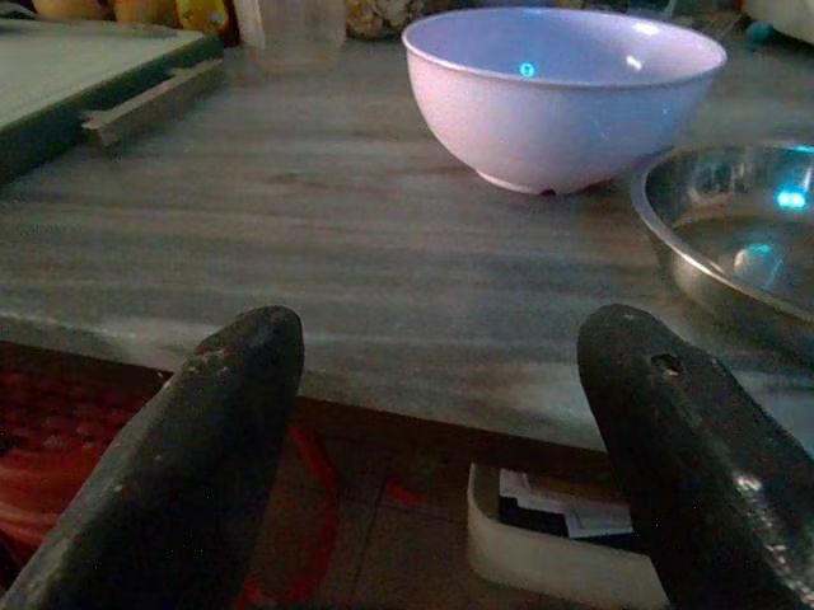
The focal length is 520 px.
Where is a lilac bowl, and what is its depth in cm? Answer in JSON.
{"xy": [560, 89], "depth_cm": 19.4}
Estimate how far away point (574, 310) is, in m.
0.198
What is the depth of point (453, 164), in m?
0.298
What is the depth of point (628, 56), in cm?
27.8
